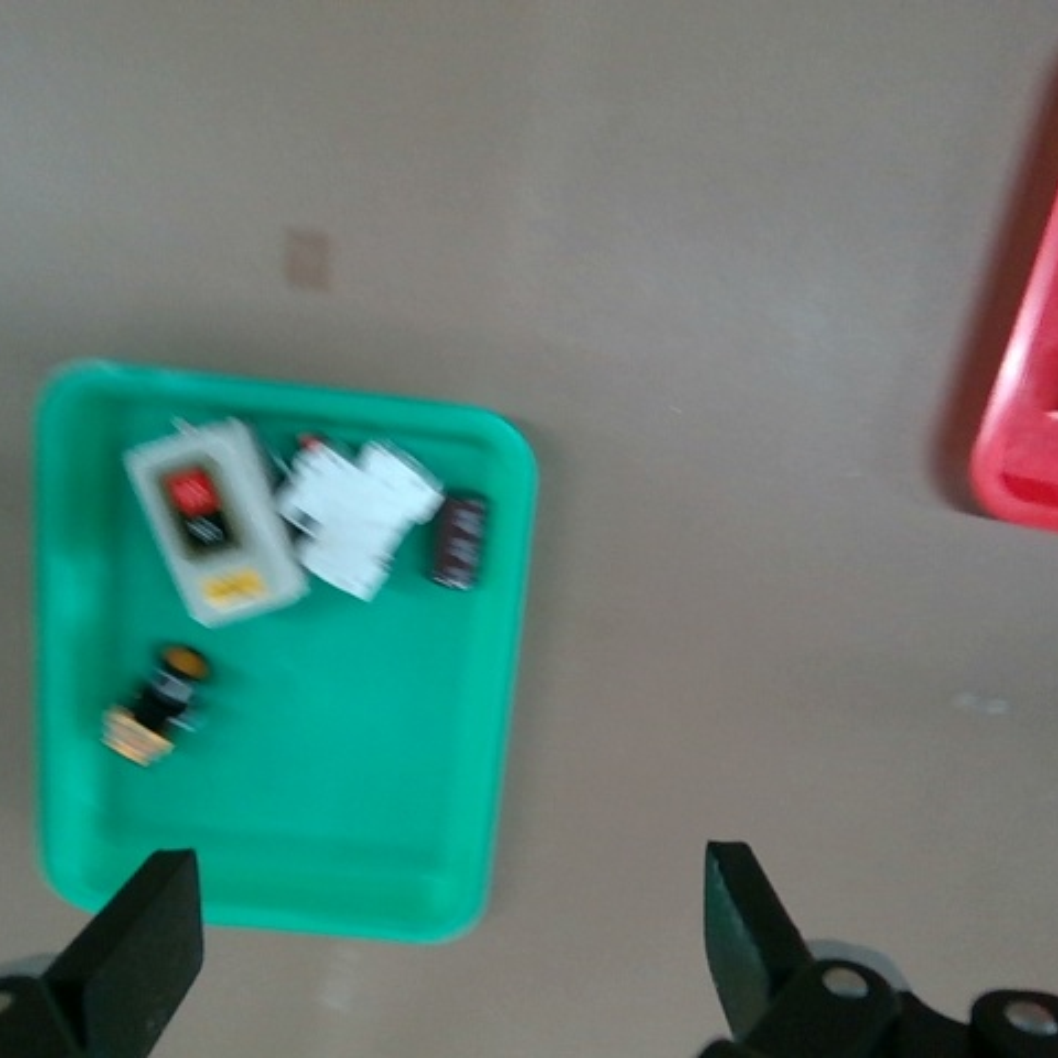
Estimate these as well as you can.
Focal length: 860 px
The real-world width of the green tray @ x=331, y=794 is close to 0.26 meters.
